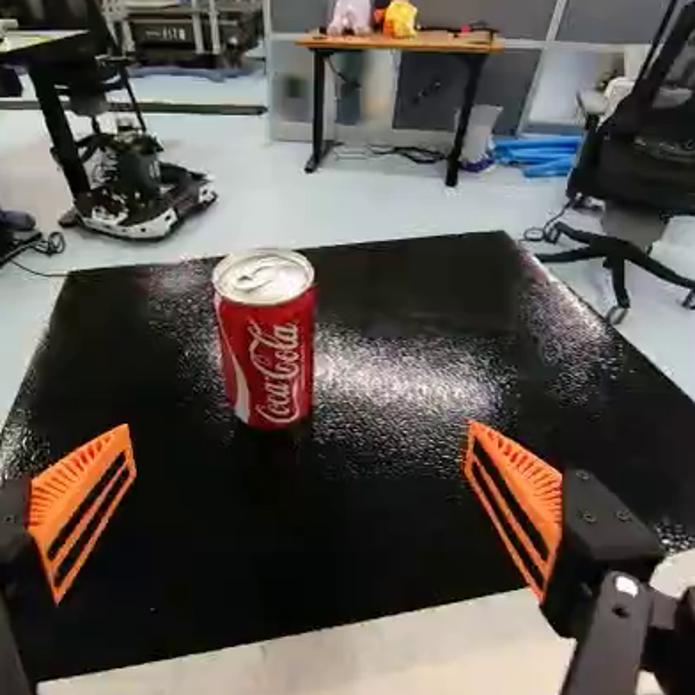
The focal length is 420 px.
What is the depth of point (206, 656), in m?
0.184
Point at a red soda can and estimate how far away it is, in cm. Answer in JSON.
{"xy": [273, 364], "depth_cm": 23.7}
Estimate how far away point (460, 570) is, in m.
0.211
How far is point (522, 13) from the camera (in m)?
2.354
